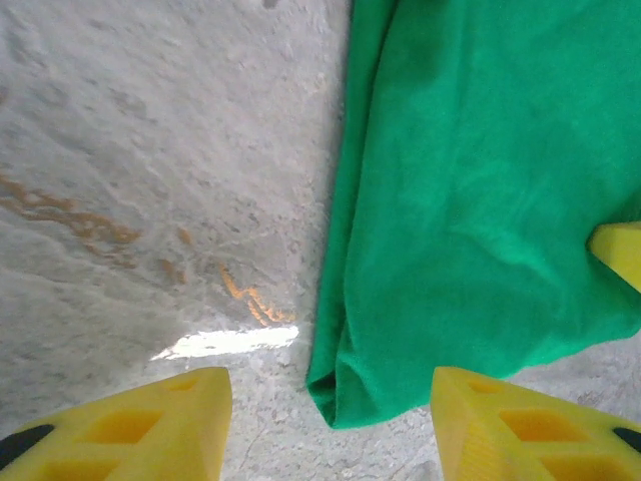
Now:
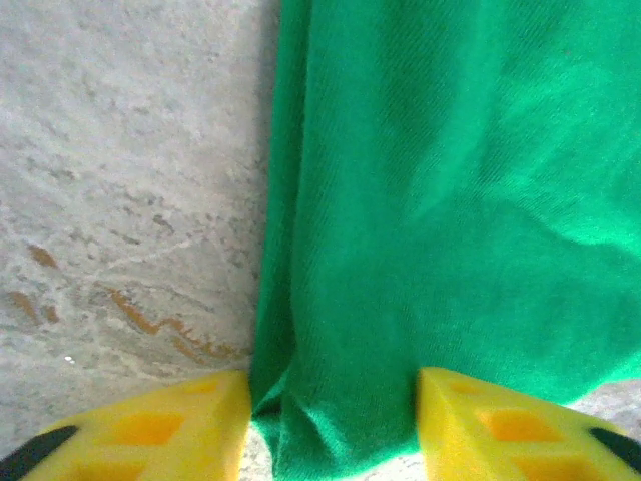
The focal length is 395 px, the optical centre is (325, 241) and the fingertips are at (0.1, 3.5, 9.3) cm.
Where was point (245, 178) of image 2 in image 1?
[302, 193]
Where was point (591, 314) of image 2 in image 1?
[519, 312]
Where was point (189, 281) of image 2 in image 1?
[264, 260]
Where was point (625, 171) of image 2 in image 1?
[525, 217]
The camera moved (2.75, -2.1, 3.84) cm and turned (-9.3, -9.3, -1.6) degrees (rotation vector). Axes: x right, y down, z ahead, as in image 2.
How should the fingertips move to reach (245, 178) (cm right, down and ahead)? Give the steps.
Match in image 1: (302, 193)
Lens distortion: small
Without the rotation = (302, 193) rotated by (9.3, 9.3, 1.6) degrees = (369, 126)
Disparity in x = 369 - 245 = 124 px
Pixels from centre = 369 - 325 = 44 px
Depth = (focal length * move right - pixels from centre * move ahead) / disparity = (395 * 2.75 - 44 * 3.84) / 124 = (1086.25 - 168.96) / 124 = 917.29 / 124 = 7.4 cm
Right of the camera = (x - centre x) * depth / focal length = (245 - 325) * 7.4 / 395 = -1.5 cm
Down from the camera = (y - centre y) * depth / focal length = (178 - 241) * 7.4 / 395 = -1.2 cm
From the fingertips = (right, down, depth) - fingertips = (-1.5, -1.2, 7.4) - (0.1, 3.5, 9.3) = (-1.6, -4.7, -1.9) cm
Between the fingers? no
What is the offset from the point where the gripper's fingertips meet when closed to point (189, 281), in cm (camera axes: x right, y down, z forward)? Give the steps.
Match in image 1: (264, 260)
Lens distortion: small
Without the rotation = (264, 260) rotated by (9.3, 9.3, 1.6) degrees = (329, 195)
Disparity in x = 329 - 189 = 140 px
Pixels from centre = 329 - 325 = 4 px
Depth = (focal length * move right - pixels from centre * move ahead) / disparity = (395 * 2.75 - 4 * 3.84) / 140 = (1086.25 - 15.36) / 140 = 1070.89 / 140 = 7.6 cm
Right of the camera = (x - centre x) * depth / focal length = (189 - 325) * 7.6 / 395 = -2.6 cm
Down from the camera = (y - centre y) * depth / focal length = (281 - 241) * 7.6 / 395 = 0.8 cm
From the fingertips = (right, down, depth) - fingertips = (-2.6, 0.8, 7.6) - (0.1, 3.5, 9.3) = (-2.7, -2.7, -1.7) cm
Between the fingers? no
